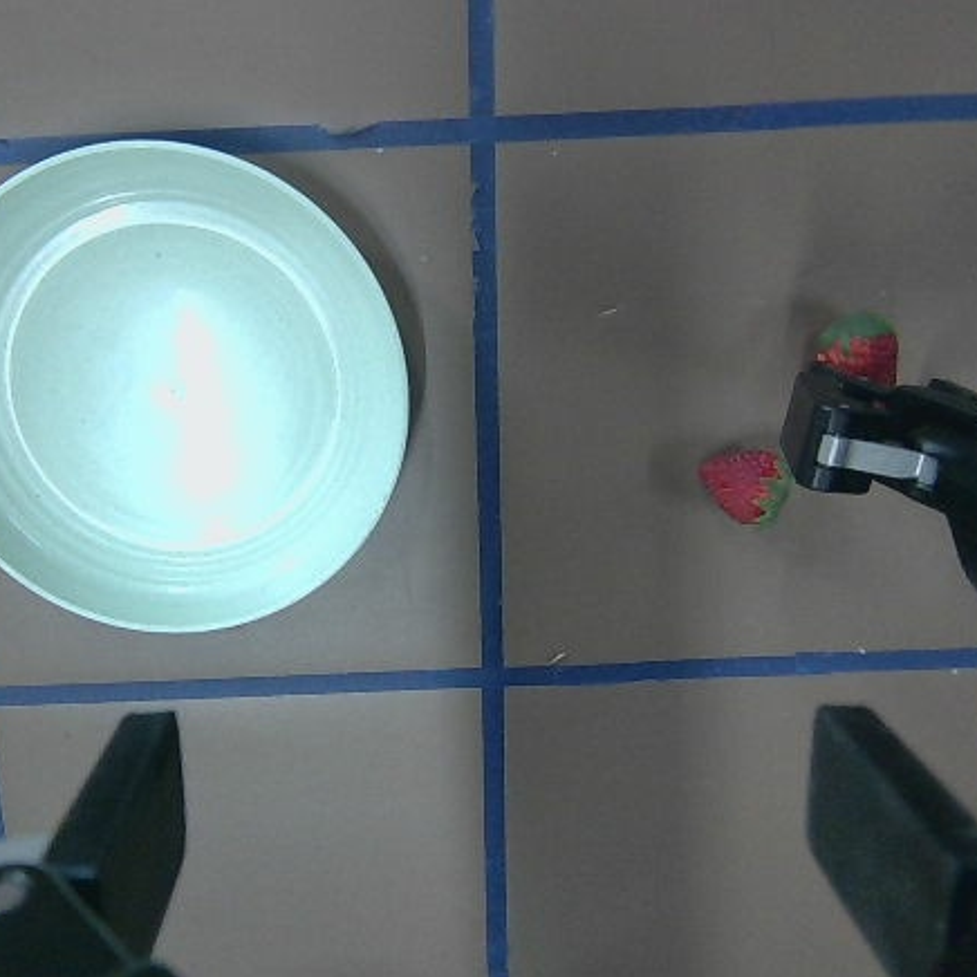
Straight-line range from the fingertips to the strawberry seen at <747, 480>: 29.5 cm.
